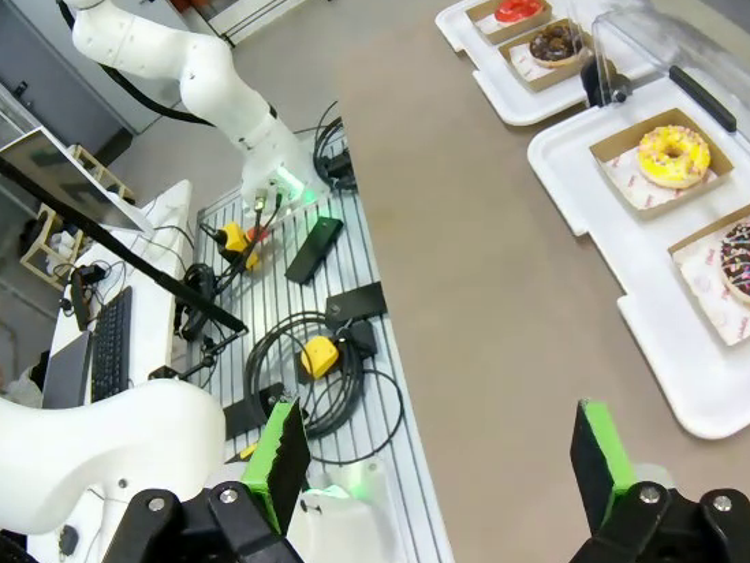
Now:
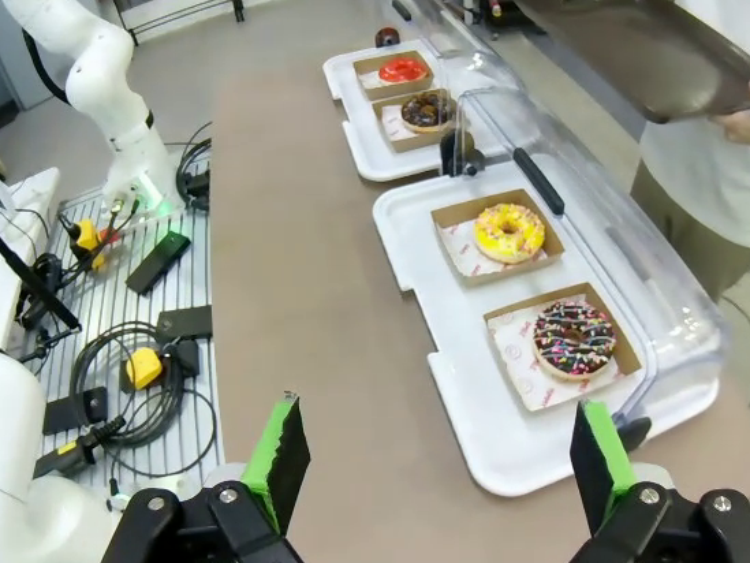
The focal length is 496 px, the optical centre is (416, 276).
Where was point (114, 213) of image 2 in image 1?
[258, 211]
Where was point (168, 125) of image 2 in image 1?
[291, 114]
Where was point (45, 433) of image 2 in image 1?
[226, 439]
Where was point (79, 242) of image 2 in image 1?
[228, 246]
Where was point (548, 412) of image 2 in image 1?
[745, 343]
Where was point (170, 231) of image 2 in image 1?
[320, 217]
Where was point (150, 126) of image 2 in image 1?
[276, 117]
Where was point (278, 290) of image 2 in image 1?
[447, 256]
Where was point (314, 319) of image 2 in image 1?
[491, 279]
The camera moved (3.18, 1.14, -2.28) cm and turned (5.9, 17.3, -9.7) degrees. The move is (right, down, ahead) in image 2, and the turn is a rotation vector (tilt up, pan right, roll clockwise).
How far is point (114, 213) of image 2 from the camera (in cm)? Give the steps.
In image 1: (258, 211)
Lens distortion: too large to triangulate
Depth by eye ≈ 92.4 cm
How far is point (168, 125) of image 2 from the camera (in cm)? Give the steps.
In image 1: (291, 114)
Lens distortion: too large to triangulate
Depth by eye ≈ 250.1 cm
